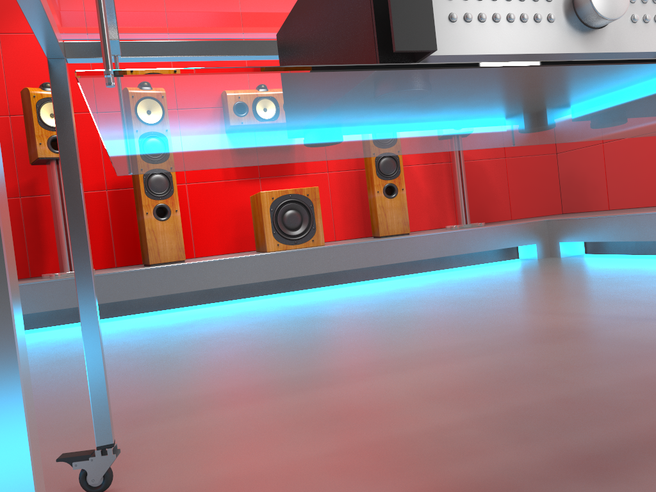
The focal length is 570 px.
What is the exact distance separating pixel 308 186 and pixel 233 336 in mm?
2115

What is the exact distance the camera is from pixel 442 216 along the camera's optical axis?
4.37 m

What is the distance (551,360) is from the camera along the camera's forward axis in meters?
1.30

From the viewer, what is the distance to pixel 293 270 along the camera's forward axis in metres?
3.20

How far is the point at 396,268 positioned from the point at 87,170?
6.75ft

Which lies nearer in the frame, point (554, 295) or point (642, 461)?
point (642, 461)

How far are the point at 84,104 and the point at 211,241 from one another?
1.17m

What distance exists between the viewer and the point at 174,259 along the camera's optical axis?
10.6 ft

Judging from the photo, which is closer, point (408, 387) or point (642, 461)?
point (642, 461)

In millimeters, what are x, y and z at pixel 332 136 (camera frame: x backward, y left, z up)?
(-713, -5, 138)

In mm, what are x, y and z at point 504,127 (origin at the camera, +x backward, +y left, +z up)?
(-810, -252, 169)

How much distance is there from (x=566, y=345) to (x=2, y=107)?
3.47 m

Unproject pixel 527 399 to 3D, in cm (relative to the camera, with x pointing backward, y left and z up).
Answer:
(-106, -37, -29)

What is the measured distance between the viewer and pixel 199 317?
2712 millimetres

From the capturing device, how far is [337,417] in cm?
108

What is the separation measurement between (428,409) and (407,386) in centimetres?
16

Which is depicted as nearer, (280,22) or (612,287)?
(280,22)

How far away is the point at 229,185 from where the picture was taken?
388cm

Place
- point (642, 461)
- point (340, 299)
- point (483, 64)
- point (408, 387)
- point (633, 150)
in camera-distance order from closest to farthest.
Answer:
point (483, 64) < point (642, 461) < point (408, 387) < point (340, 299) < point (633, 150)

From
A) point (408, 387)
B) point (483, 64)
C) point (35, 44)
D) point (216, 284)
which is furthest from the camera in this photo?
point (35, 44)

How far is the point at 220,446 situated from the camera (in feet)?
3.28

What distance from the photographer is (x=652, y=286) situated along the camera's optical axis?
2.16m

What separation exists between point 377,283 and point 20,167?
2295 mm
